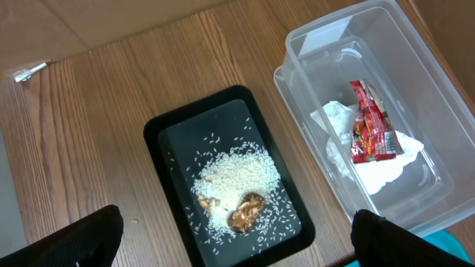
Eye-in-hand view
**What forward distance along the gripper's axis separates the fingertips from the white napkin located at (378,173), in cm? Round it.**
25 centimetres

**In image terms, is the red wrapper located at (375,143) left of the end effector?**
no

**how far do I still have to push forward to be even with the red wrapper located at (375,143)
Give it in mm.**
244 millimetres

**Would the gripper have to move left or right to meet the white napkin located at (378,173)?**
right

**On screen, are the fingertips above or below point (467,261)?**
above

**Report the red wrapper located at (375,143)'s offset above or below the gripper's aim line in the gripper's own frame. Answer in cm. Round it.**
down: 10 centimetres

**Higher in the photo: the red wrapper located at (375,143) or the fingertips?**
the red wrapper located at (375,143)

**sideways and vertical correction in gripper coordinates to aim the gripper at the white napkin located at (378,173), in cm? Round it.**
right: 23 centimetres; down: 15 centimetres

